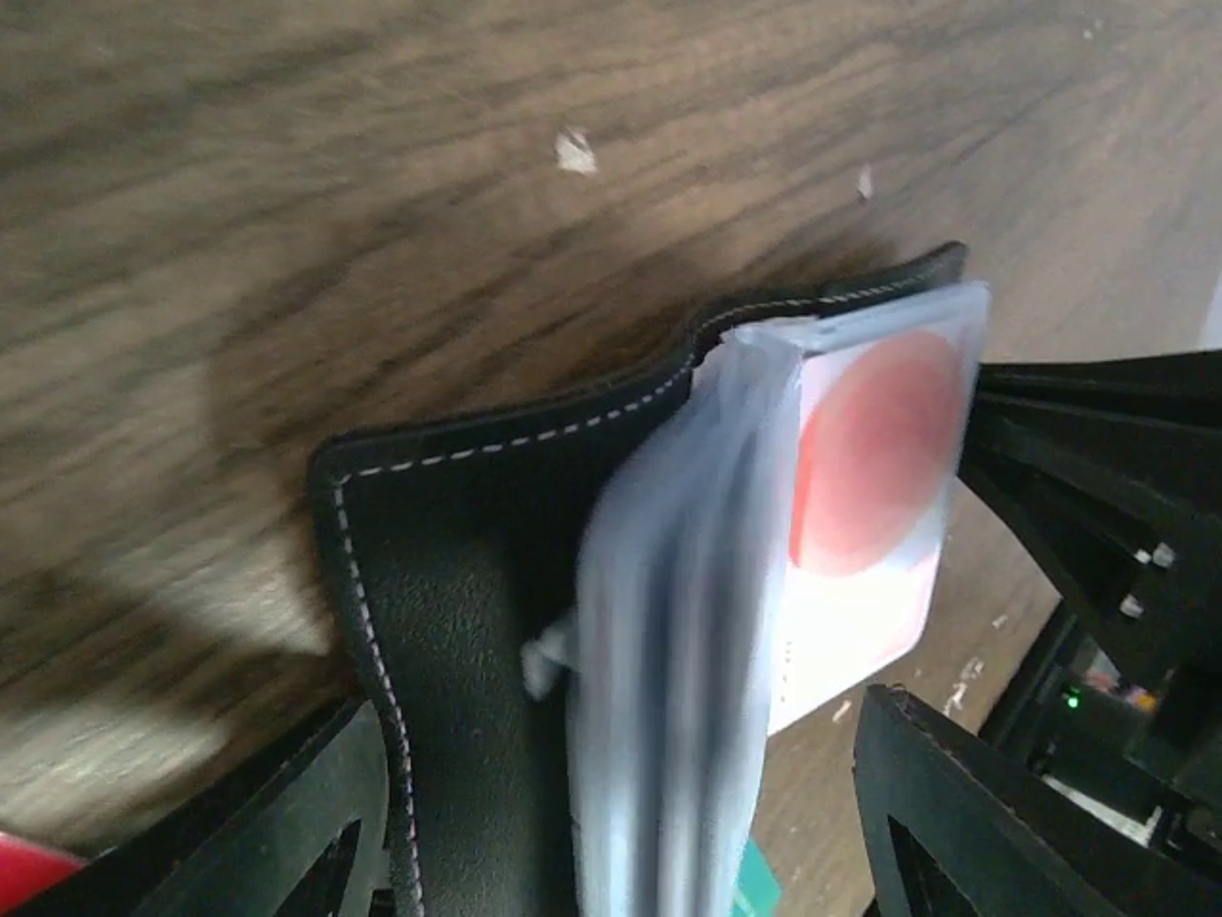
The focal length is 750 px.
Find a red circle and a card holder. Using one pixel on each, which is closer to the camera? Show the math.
Red circle: pixel (881, 438), depth ~ 13.9 cm
Card holder: pixel (447, 520), depth ~ 8.8 cm
Compare the depths: 8.8 < 13.9
Closer to the camera: card holder
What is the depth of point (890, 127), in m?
0.147
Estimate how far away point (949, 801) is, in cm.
7.2
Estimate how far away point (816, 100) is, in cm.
12.7
